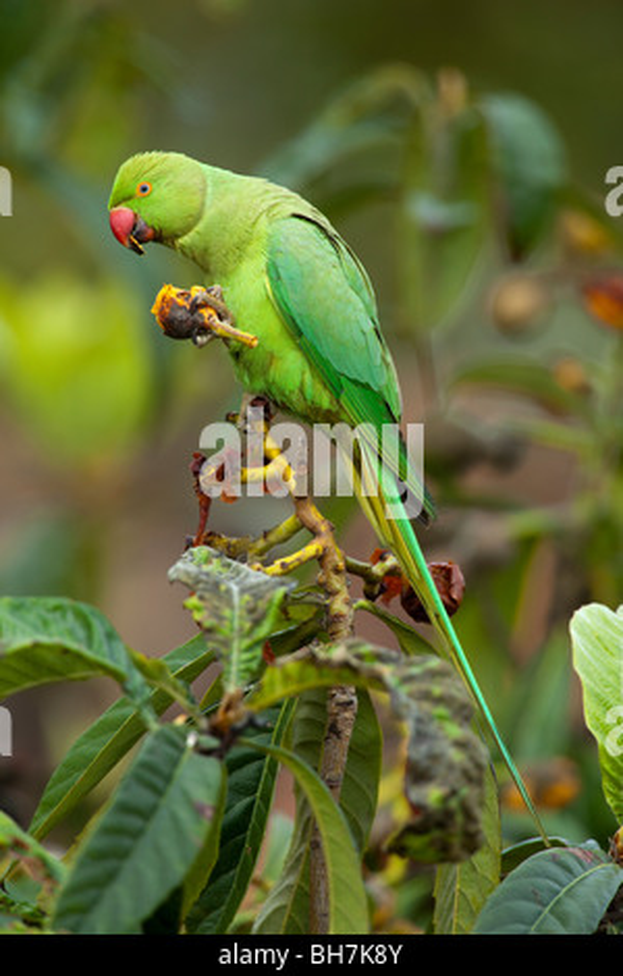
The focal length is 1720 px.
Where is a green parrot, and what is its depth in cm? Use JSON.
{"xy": [295, 333], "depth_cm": 92.2}
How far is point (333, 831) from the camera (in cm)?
66.7
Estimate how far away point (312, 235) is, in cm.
92.3
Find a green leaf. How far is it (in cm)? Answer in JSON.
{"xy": [351, 804], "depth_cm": 76.3}
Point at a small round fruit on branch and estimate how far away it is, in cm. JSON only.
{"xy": [194, 316], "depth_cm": 79.6}
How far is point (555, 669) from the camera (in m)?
1.22
